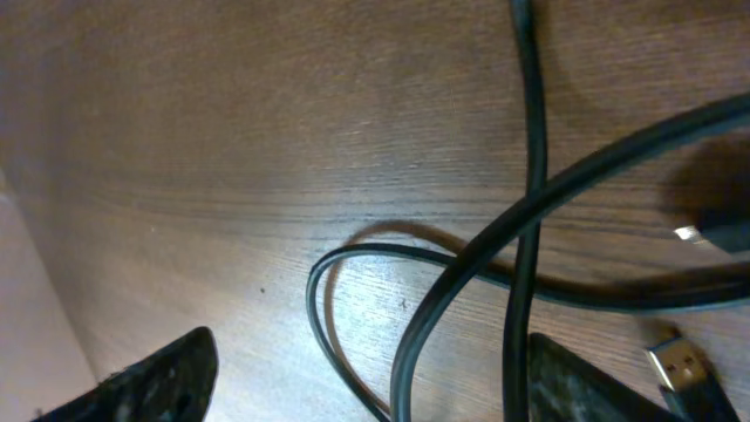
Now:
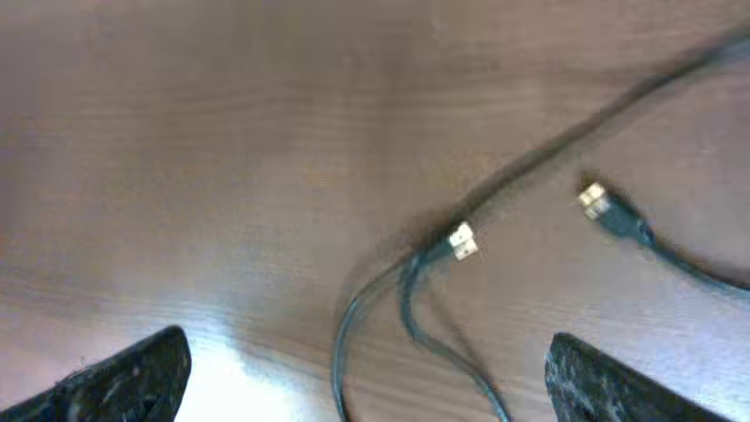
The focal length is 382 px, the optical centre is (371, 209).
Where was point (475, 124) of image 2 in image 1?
out of view
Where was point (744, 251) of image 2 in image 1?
out of view
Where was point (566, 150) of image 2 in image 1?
out of view
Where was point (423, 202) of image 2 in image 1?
out of view
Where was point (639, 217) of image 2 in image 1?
out of view
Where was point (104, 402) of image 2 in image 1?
on the gripper
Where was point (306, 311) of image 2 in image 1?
out of view
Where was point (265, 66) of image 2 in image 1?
out of view
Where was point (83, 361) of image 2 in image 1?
[261, 282]
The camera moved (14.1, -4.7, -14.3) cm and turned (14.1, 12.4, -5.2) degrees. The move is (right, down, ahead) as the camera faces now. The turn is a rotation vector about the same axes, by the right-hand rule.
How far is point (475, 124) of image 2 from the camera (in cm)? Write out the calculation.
In image 1: out of view, so can't triangulate
Depth: about 20.1 cm
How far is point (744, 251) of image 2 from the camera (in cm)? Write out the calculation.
In image 1: out of view, so can't triangulate
Depth: about 16.0 cm
